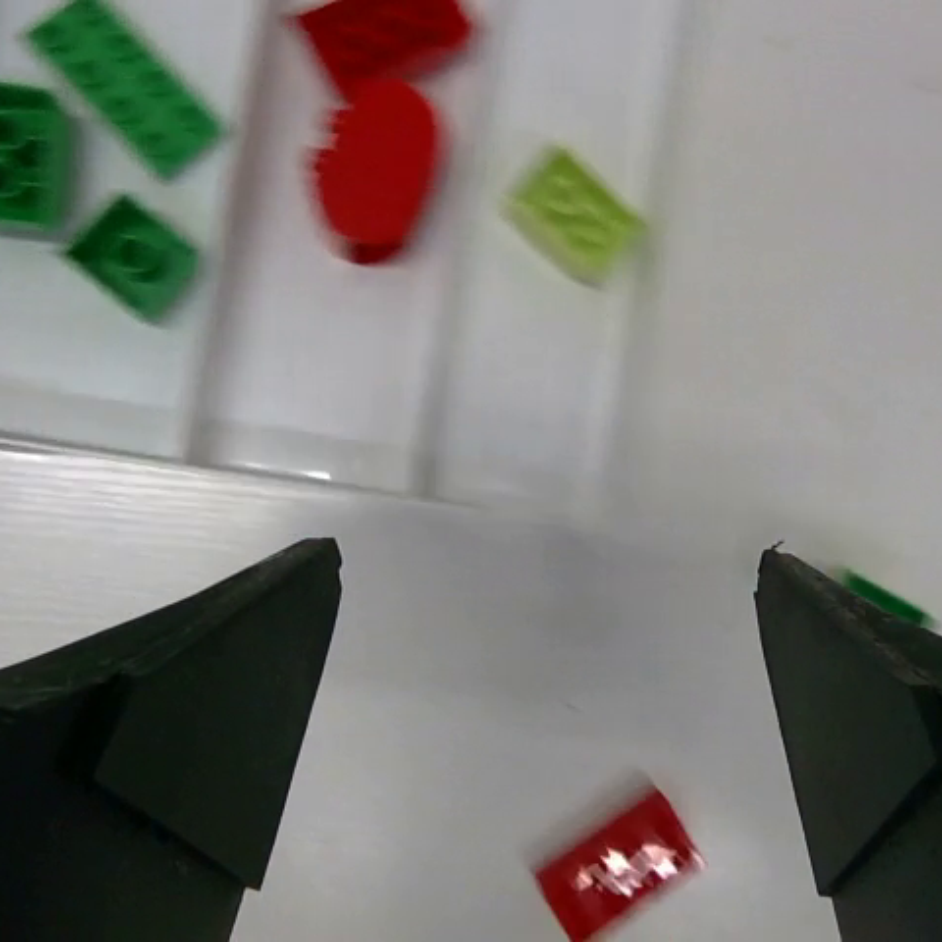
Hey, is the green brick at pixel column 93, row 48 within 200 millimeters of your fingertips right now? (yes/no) no
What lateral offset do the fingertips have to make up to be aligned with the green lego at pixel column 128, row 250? left 150 millimeters
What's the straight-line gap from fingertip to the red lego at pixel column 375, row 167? 191 millimeters
